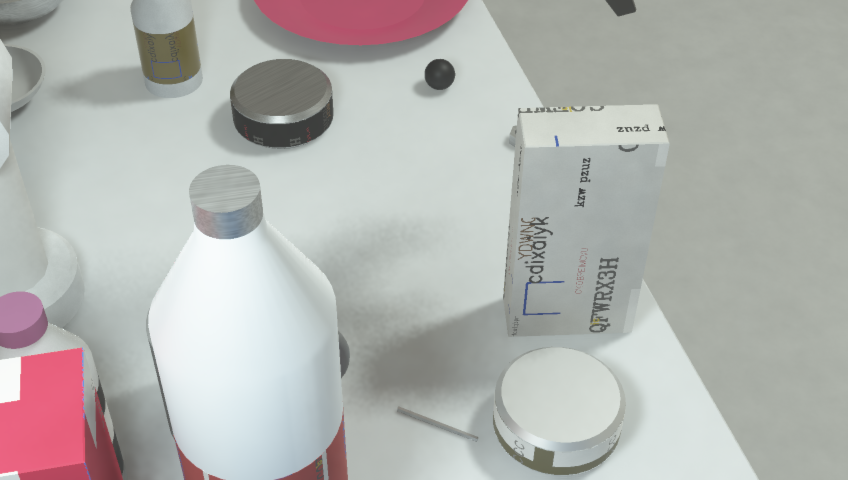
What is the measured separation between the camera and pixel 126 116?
103.1cm

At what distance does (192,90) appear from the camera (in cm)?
105.3

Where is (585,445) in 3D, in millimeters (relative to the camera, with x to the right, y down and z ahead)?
(101, 129, 756)

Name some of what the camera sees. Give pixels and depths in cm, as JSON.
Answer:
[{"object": "can", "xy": [282, 103], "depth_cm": 98.9}]

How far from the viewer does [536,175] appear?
0.750 m

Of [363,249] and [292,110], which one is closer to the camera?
[363,249]

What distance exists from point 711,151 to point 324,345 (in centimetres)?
193.8

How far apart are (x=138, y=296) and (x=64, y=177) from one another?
0.500ft

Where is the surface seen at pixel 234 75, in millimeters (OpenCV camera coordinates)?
(-168, -146, 1072)

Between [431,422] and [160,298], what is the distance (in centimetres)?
29.7

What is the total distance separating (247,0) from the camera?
1.154 meters

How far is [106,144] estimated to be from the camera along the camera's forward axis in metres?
1.005

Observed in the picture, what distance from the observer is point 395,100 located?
3.440 feet

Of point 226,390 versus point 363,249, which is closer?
point 226,390

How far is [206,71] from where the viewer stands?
3.529ft

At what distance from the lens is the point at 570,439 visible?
0.757 meters

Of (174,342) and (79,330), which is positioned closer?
(174,342)

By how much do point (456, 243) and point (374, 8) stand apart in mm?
315
